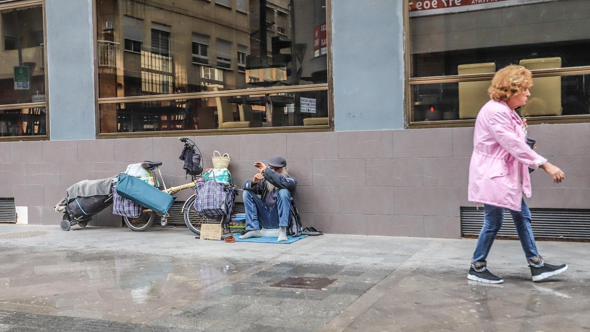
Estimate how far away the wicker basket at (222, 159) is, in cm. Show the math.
Endpoints: (211, 159), (231, 159)
True size ≈ 29.4 cm
Size in the image = 231 - 211 = 20 px
Focal length ≈ 570 px
Distance from the camera = focal length × true size / size in the image = 570 × 29.4 / 20 = 837.9 cm
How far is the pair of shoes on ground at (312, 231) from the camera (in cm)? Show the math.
Endpoints: (301, 232), (323, 232)
True size ≈ 31.7 cm
Size in the image = 323 - 301 = 22 px
Distance from the camera = focal length × true size / size in the image = 570 × 31.7 / 22 = 821.3 cm
